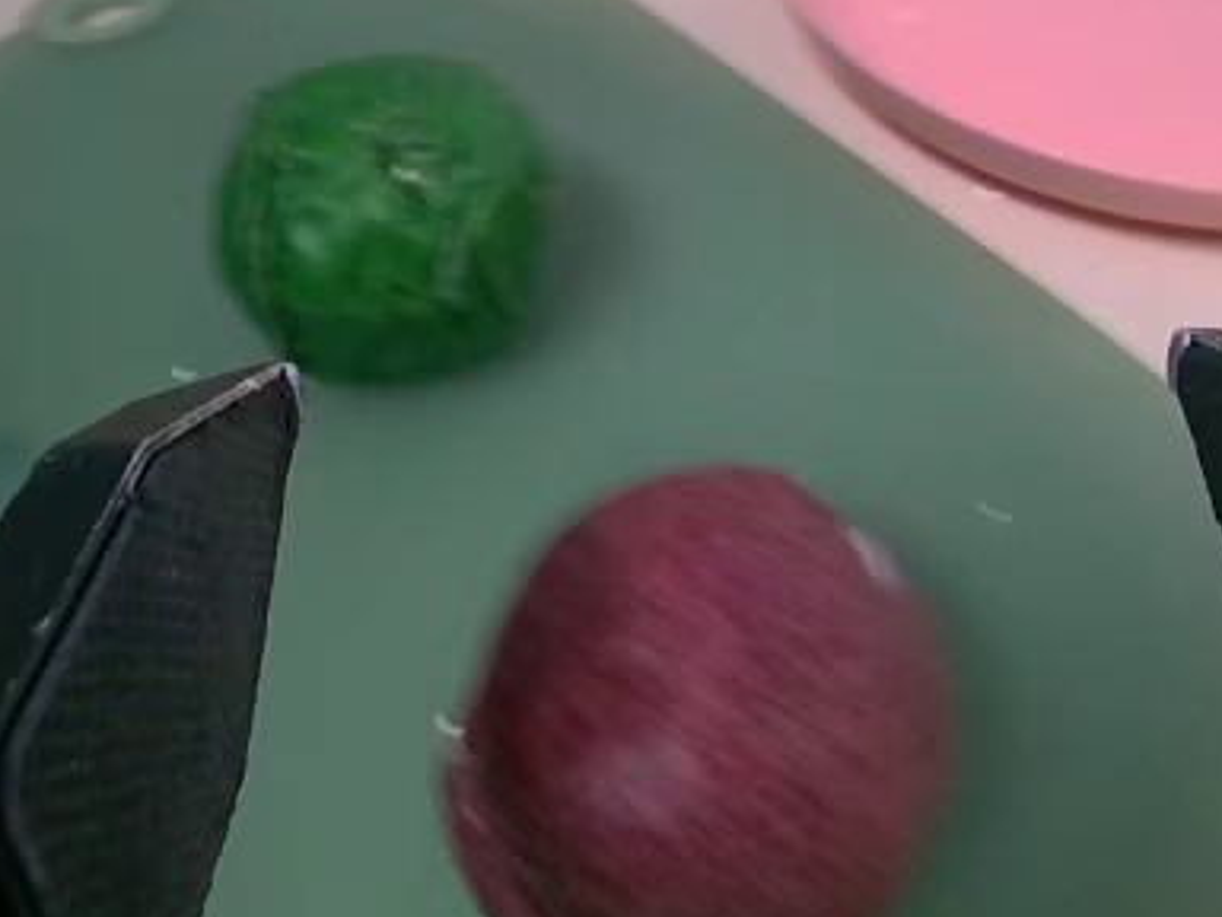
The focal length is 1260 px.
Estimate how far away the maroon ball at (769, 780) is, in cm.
13.9
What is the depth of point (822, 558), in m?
0.14
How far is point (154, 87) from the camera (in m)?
0.30
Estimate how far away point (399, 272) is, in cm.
19.9
